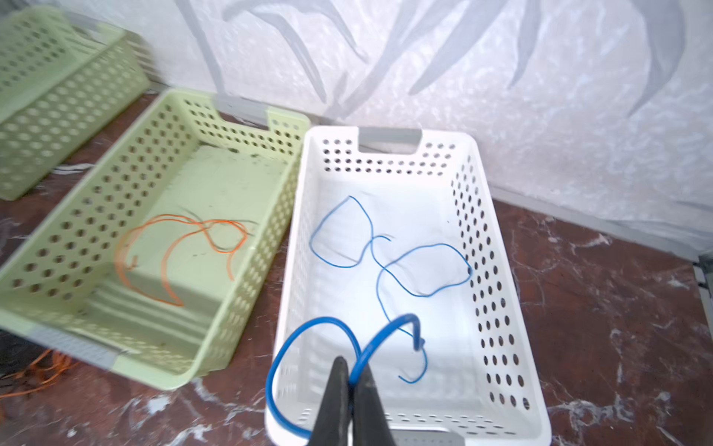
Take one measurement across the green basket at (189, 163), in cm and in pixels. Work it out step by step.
Physical size: about 30.3 cm
Opposite edges: (94, 364), (208, 95)
Apparent size = sqrt((208 - 94)^2 + (364 - 95)^2) = 292 px
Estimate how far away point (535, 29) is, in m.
0.25
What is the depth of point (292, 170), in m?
0.30
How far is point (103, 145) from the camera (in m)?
0.41
